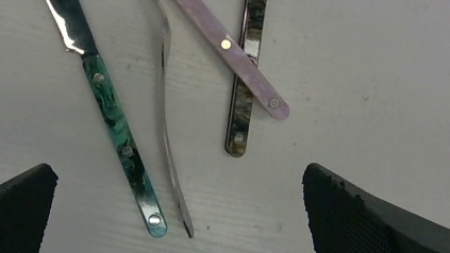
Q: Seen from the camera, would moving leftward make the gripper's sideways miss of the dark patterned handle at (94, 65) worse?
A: No
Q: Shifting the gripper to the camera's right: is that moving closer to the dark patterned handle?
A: No
